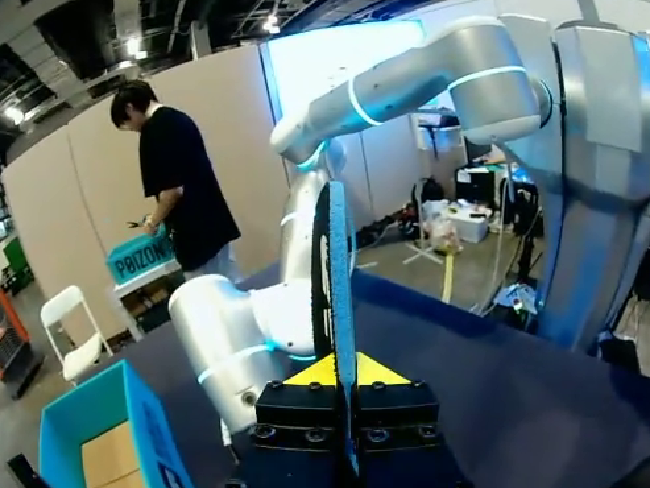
[request] Using depth, how far is the spot at (571, 231) from the spot at (463, 86)? (Unit: inches)
[reply] About 22.1 inches
[request] So how far away from us is the spot at (463, 86) in this picture? (Unit: inches)
[reply] About 11.1 inches
[request] The spot at (491, 191) farther than the spot at (227, 114) by? (Unit: inches)
[reply] About 20.7 inches
[request] Where along the depth axis is the spot at (145, 429), counting from the camera? (Unit: inches)
[reply] About 12.0 inches
[request] which is deeper the spot at (430, 181) or the spot at (512, 366)
[reply] The spot at (430, 181)
[request] Could you estimate how far the spot at (571, 231) is from the camera? (Unit: inches)
[reply] About 20.6 inches
